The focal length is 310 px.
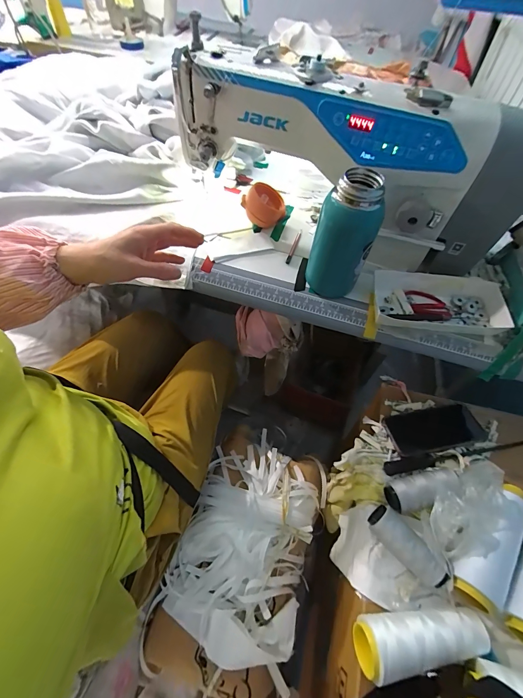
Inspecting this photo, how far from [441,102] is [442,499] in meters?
0.515

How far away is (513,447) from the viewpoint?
561 millimetres

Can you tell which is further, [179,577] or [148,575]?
[179,577]

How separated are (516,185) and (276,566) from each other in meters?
0.679

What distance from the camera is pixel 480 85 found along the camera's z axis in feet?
3.650

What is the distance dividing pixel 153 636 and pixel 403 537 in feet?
1.368

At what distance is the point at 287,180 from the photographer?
2.223 ft

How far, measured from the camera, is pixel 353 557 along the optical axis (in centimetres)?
46.9

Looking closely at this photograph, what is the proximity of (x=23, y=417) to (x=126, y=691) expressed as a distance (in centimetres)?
49.8

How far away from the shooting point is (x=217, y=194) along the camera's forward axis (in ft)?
2.114

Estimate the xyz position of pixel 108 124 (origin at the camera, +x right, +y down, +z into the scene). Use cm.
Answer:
(-31.6, -46.3, 64.1)

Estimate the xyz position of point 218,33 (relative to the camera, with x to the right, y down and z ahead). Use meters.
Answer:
(-0.171, -1.243, 1.224)

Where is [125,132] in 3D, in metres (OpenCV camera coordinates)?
(-0.279, -0.446, 0.640)

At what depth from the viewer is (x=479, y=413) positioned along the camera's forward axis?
0.592m

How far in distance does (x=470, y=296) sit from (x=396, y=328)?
0.140m

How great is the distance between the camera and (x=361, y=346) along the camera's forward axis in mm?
1044

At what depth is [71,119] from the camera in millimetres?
645

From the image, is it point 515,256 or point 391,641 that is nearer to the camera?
point 391,641

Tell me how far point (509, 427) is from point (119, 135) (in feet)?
3.150

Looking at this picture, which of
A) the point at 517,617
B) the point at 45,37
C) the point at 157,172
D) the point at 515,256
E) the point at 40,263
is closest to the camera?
the point at 40,263

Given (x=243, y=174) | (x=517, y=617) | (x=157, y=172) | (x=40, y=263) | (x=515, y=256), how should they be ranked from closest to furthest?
(x=40, y=263)
(x=517, y=617)
(x=515, y=256)
(x=157, y=172)
(x=243, y=174)

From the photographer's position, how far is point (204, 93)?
422mm
